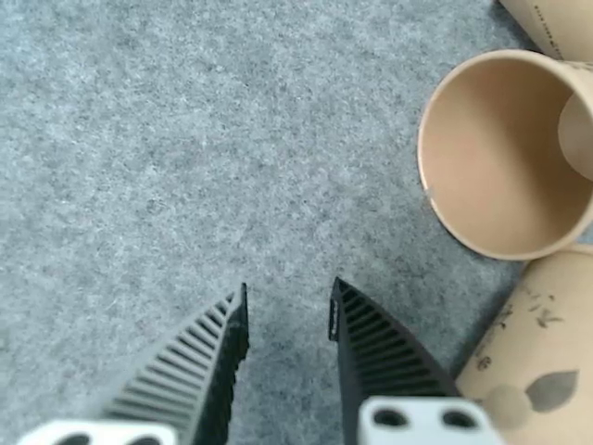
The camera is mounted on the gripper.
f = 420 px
Q: closer to camera: the surface at 223,39 or the surface at 474,421?
A: the surface at 474,421 B: the surface at 223,39
A: A
Q: How far away does the surface at 341,145 sit from the point where this was shot?
A: 4 inches B: 2 inches C: 1 inch D: 8 inches
A: D
Q: Looking at this photo, would you say the surface at 46,282 is nearer to the camera than the surface at 77,26?
A: Yes B: No
A: A
Q: Let me know the depth of the surface at 355,63.
A: 16 inches B: 4 inches C: 2 inches D: 8 inches
A: D
Q: At what distance from the camera does the surface at 131,105 appear?
A: 8 inches B: 15 inches
A: A
